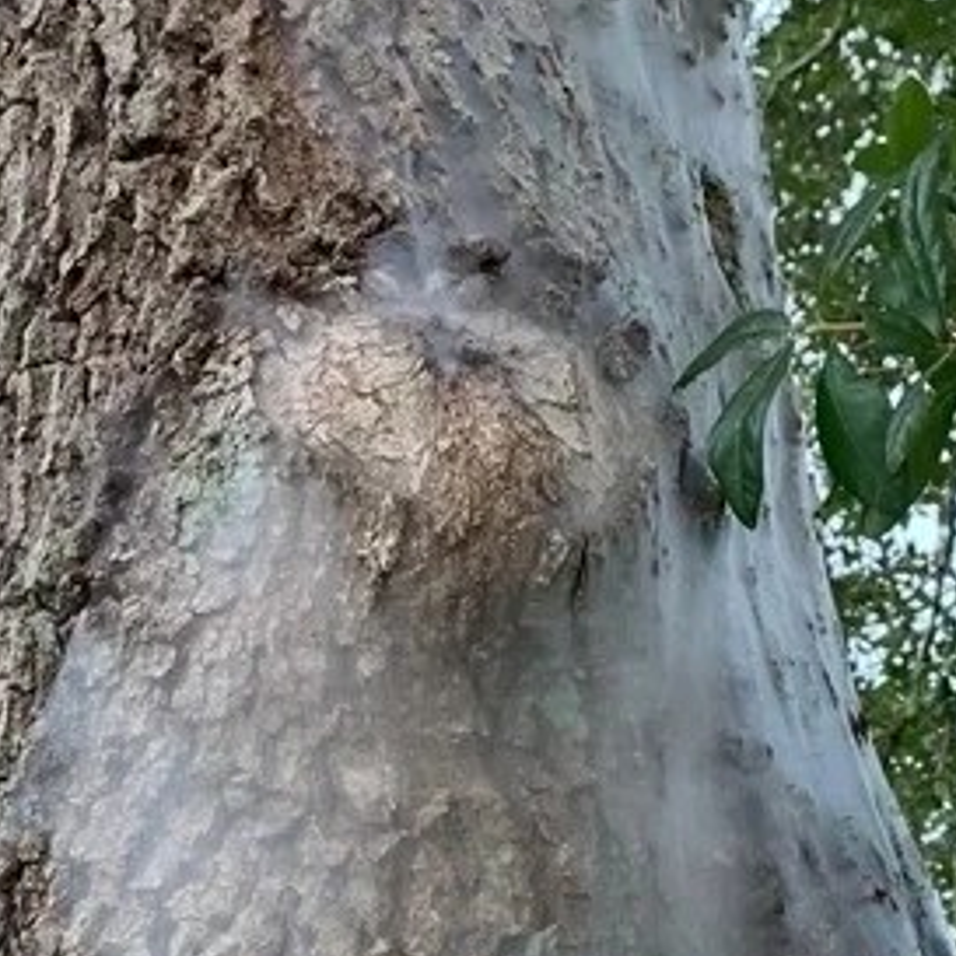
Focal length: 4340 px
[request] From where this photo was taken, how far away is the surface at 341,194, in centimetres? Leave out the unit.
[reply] 146.5
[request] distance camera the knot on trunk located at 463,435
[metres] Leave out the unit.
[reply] 1.416
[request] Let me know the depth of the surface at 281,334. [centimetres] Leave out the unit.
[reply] 143.8
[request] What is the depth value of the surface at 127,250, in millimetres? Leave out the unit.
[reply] 1462
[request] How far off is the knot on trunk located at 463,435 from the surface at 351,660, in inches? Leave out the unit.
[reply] 3.2
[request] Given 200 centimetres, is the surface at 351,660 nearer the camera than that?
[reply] Yes
